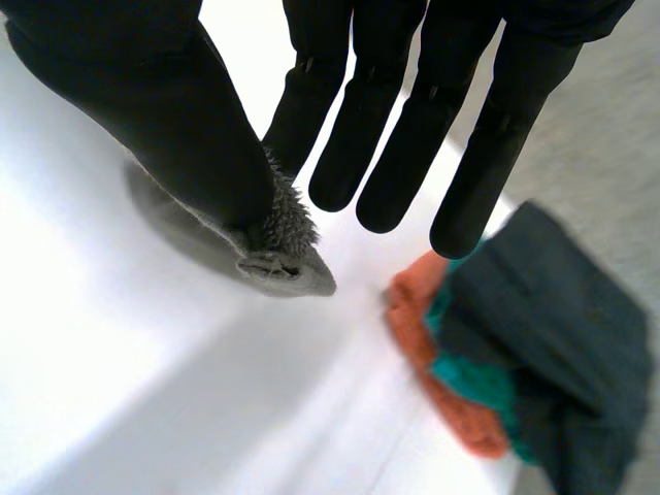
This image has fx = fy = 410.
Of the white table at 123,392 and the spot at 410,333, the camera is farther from the spot at 410,333.
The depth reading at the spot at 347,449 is 34.9 centimeters.
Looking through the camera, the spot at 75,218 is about 31.3 centimeters away.
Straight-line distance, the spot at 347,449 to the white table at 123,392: 18.8 centimeters.
